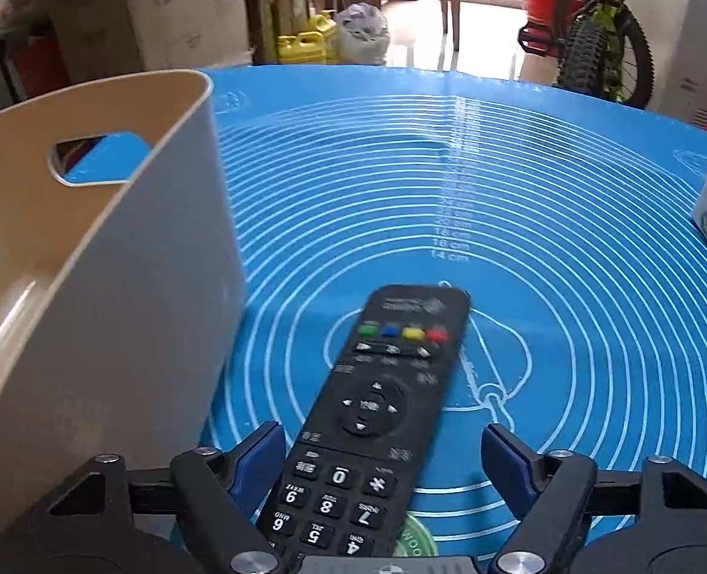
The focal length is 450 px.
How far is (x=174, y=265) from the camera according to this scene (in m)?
0.140

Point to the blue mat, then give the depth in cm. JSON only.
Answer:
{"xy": [606, 279], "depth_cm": 22.7}

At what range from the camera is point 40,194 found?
22.4 cm

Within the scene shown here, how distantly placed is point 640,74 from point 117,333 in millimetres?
1428

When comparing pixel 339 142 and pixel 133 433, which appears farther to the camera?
pixel 339 142

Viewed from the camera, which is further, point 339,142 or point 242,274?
point 339,142

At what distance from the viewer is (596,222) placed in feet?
0.851

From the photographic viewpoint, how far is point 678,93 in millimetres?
996

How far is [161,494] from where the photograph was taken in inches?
3.27

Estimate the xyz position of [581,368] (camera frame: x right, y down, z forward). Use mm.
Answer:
(107, 37, 191)

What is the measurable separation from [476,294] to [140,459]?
173 millimetres

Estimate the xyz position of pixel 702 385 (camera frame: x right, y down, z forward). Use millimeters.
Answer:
(176, 46, 175)

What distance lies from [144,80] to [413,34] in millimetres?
2045

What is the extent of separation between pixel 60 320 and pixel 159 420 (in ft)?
0.210

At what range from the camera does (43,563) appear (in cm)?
4.6

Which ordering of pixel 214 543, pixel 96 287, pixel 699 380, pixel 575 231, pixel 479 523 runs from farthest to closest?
pixel 575 231
pixel 699 380
pixel 479 523
pixel 96 287
pixel 214 543

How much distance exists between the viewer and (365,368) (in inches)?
6.77

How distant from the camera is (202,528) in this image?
0.064 m
